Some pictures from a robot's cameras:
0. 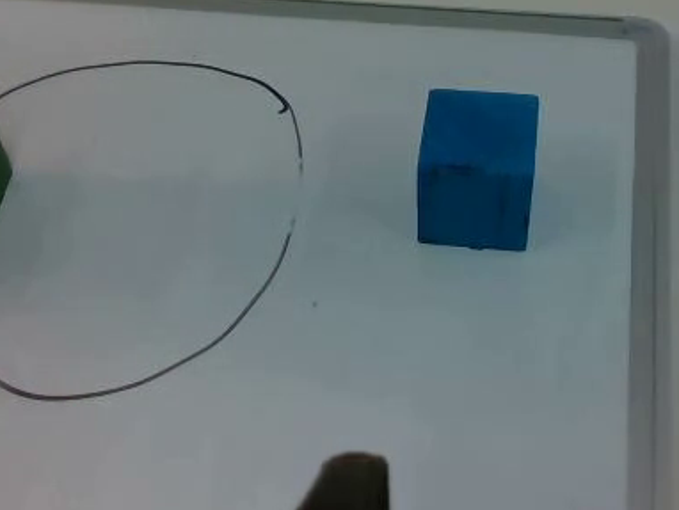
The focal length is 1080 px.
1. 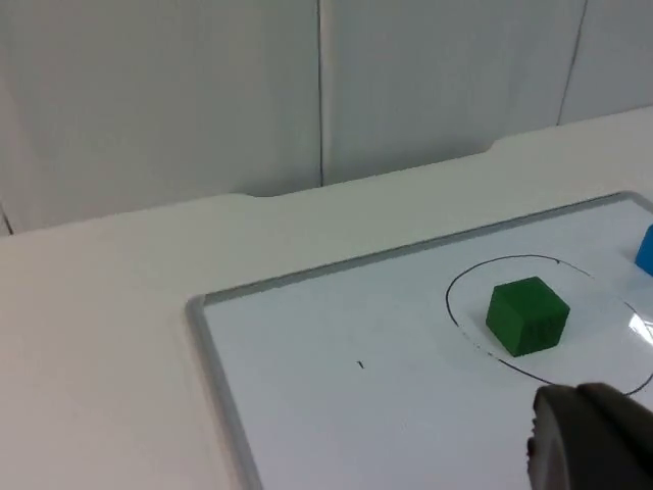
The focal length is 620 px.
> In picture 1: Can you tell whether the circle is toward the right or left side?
right
